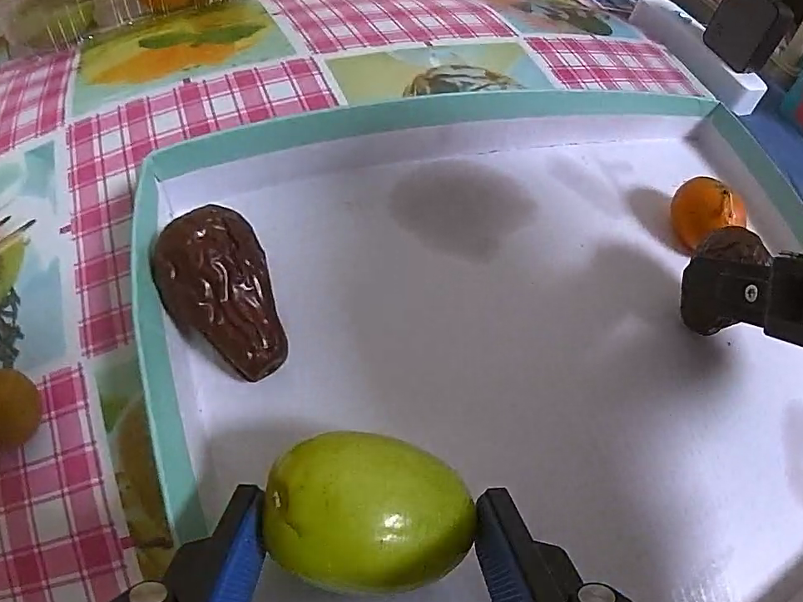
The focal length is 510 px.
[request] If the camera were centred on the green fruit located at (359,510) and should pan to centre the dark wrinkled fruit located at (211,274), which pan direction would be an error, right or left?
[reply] right
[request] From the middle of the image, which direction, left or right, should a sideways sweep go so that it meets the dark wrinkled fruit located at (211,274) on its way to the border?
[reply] left
